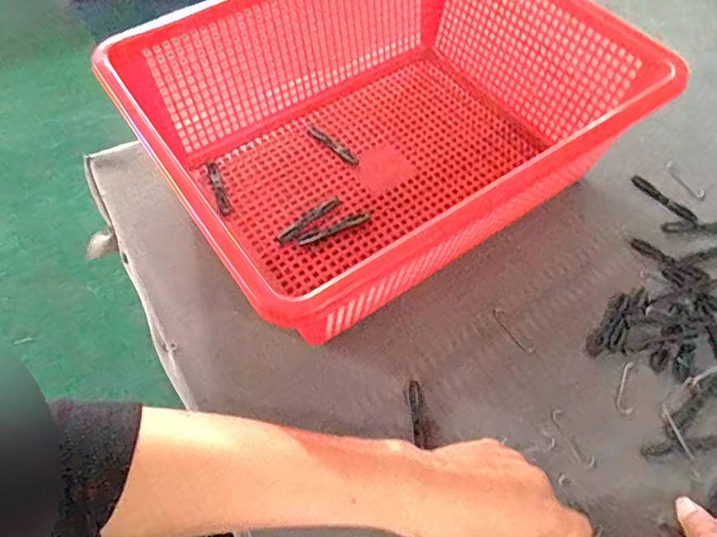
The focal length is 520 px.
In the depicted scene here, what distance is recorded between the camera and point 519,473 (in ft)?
1.012

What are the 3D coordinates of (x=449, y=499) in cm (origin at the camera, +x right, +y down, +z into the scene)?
(4.9, 12.4, 28.2)

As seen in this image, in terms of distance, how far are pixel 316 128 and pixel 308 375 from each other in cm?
27.3

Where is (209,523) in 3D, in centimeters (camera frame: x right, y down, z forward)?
(-7.5, 12.9, 26.5)

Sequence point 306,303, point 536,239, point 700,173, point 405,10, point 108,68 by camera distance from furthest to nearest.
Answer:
1. point 405,10
2. point 700,173
3. point 536,239
4. point 108,68
5. point 306,303

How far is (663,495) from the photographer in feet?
1.194

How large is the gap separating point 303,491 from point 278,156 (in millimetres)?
352

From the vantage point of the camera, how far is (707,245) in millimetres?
474

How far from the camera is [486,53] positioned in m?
0.577

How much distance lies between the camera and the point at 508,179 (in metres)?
0.348

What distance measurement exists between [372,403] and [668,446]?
0.709 ft

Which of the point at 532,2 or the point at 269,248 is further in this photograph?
the point at 532,2

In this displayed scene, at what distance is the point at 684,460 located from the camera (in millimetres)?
375

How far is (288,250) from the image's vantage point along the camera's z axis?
1.516ft

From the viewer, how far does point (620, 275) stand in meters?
0.455

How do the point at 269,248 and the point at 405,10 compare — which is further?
the point at 405,10

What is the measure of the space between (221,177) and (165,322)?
0.512ft

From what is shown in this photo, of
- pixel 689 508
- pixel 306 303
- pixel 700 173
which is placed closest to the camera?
pixel 306 303

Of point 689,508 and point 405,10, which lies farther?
point 405,10

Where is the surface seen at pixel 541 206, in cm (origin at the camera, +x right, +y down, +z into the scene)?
(17.0, -5.8, 48.9)

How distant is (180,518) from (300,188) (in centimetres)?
32.1

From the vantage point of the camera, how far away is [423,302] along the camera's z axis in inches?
17.11
